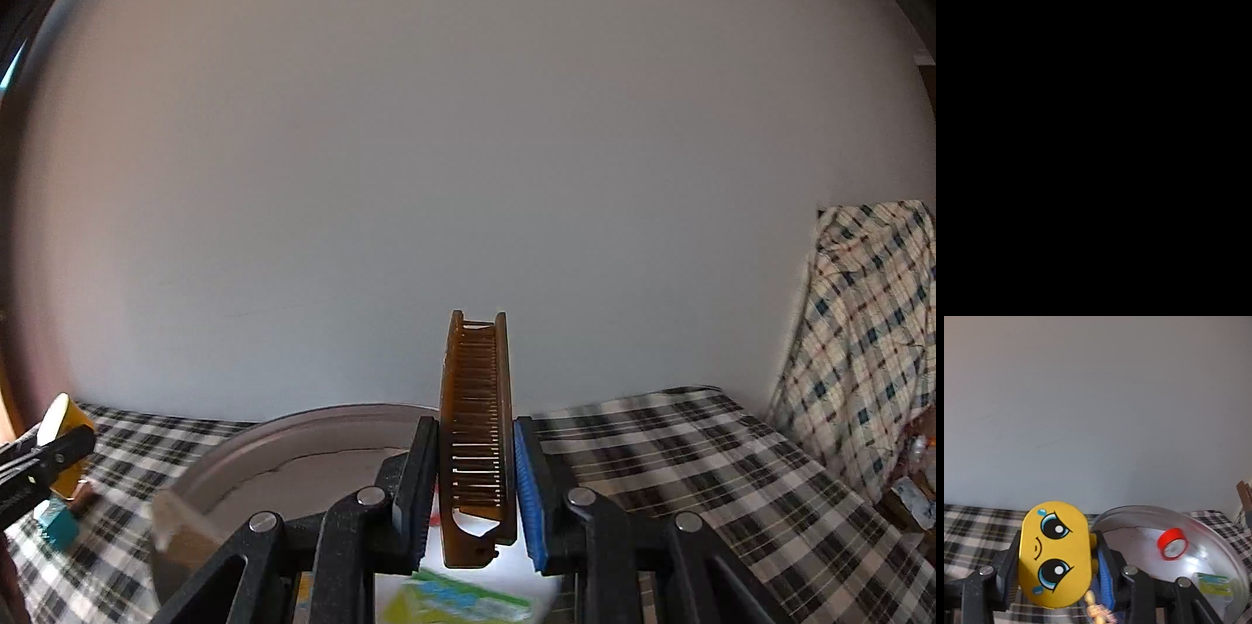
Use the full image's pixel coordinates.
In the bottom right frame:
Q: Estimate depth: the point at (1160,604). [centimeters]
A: 6 cm
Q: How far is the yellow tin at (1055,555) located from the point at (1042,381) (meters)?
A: 0.31 m
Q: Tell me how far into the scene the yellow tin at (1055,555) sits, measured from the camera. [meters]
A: 0.08 m
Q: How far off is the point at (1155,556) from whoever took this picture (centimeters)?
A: 29 cm
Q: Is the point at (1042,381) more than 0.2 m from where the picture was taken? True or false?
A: true
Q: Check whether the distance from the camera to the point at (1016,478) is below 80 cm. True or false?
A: true
